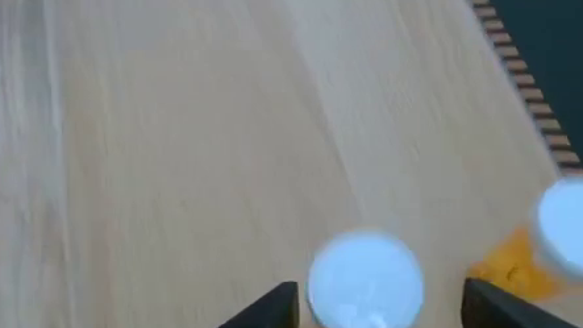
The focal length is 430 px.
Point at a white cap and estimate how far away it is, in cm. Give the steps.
Location: (366, 277)
Opposite edges: (308, 288), (423, 288)
Apparent size = 423 - 308 = 115 px
Actual size ≈ 2.5 cm
Distance = focal length · actual size / apparent size = 430 · 2.5 / 115 = 9.3 cm
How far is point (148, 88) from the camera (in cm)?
18.2
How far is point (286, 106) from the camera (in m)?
0.184
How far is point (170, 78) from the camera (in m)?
0.185
